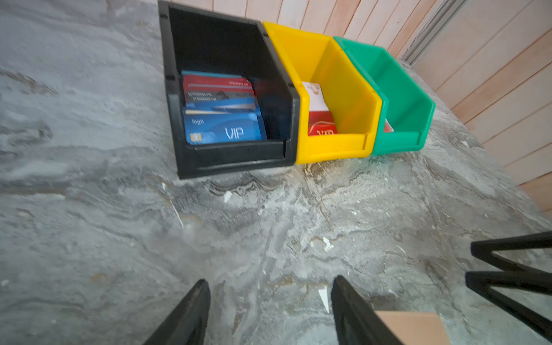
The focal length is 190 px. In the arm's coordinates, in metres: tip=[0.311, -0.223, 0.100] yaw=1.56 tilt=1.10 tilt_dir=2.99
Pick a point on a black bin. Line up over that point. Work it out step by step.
Black bin: pixel (233, 161)
Going straight down, the gripper lands at: (240, 305)
Gap right in the picture ≈ -0.022 m
Gap up in the picture ≈ 0.109 m
Picture right, in the arm's axes = (cos(yaw), sin(yaw)) = (cos(1.56), sin(1.56)) = (0.011, 1.000)
Picture up, in the arm's axes = (-sin(yaw), cos(yaw)) = (-1.000, 0.011)
Move = gap right × picture right + gap up × picture up = -0.022 × (0.011, 1.000) + 0.109 × (-1.000, 0.011) = (-0.109, -0.021) m
Target = tip + move = (0.311, -0.223) + (-0.109, -0.021) = (0.202, -0.244) m
Length of the move = √((-0.109)² + (-0.021)²) = 0.111 m
Lined up before moving (within 0.02 m)? 0.111 ≥ 0.02, so no
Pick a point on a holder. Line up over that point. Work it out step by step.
Holder: pixel (412, 327)
Going straight down, the gripper lands at: (240, 305)
Gap right in the picture ≈ 0.139 m
Gap up in the picture ≈ -0.015 m
Picture right, in the arm's axes = (cos(yaw), sin(yaw)) = (cos(1.56), sin(1.56)) = (0.011, 1.000)
Picture up, in the arm's axes = (-sin(yaw), cos(yaw)) = (-1.000, 0.011)
Move = gap right × picture right + gap up × picture up = 0.139 × (0.011, 1.000) + (-0.015) × (-1.000, 0.011) = (0.017, 0.139) m
Target = tip + move = (0.311, -0.223) + (0.017, 0.139) = (0.328, -0.084) m
Length of the move = √(0.017² + 0.139²) = 0.140 m
Lined up before moving (within 0.02 m)? 0.140 ≥ 0.02, so no
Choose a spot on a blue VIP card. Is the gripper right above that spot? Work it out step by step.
Blue VIP card: pixel (222, 129)
Going straight down, the gripper lands at: (240, 305)
Gap right in the picture ≈ -0.038 m
Gap up in the picture ≈ 0.158 m
Picture right, in the arm's axes = (cos(yaw), sin(yaw)) = (cos(1.56), sin(1.56)) = (0.011, 1.000)
Picture up, in the arm's axes = (-sin(yaw), cos(yaw)) = (-1.000, 0.011)
Move = gap right × picture right + gap up × picture up = -0.038 × (0.011, 1.000) + 0.158 × (-1.000, 0.011) = (-0.158, -0.036) m
Target = tip + move = (0.311, -0.223) + (-0.158, -0.036) = (0.153, -0.259) m
Length of the move = √((-0.158)² + (-0.036)²) = 0.162 m
Lined up (within 0.02 m)? 0.162 ≥ 0.02, so no
